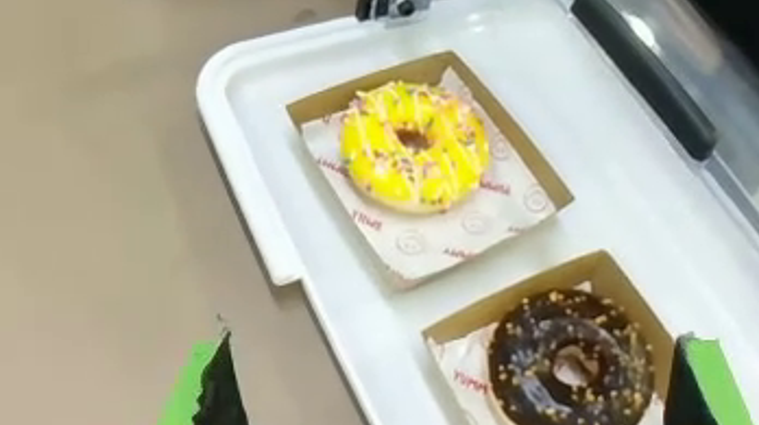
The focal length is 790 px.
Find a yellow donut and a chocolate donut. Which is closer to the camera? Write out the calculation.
Yellow donut: at (415, 149), depth ≈ 49.5 cm
Chocolate donut: at (563, 334), depth ≈ 41.1 cm
Compare the depths: 41.1 < 49.5
Closer to the camera: chocolate donut
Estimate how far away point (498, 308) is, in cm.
43.2
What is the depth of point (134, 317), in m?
0.416
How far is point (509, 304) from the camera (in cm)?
43.7
